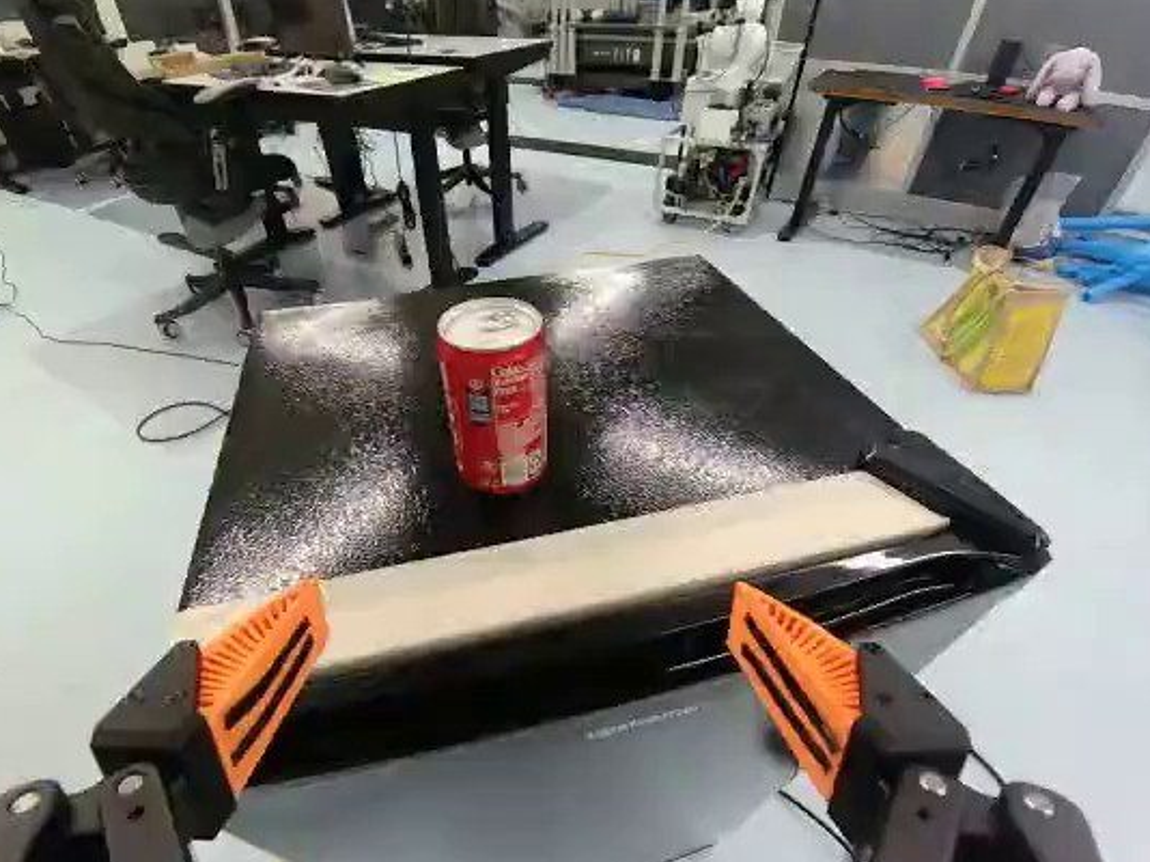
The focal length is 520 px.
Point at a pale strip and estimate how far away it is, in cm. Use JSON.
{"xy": [593, 572], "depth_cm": 28.4}
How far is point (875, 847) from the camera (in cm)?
9.2
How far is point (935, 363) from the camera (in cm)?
183.7
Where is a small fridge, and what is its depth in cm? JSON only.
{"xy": [724, 391], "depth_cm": 40.0}
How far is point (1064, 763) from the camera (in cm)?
91.4
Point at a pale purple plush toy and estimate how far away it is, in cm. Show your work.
Position in the image: (1069, 76)
Endpoints: (1063, 52), (1063, 108)
Span in the image = 108 − 52 = 56 px
Real span ≈ 21.0 cm
Distance = focal length × real span ÷ span in the image = 520 × 21.0 ÷ 56 = 195.0 cm
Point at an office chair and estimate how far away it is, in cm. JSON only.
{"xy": [171, 151], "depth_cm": 159.1}
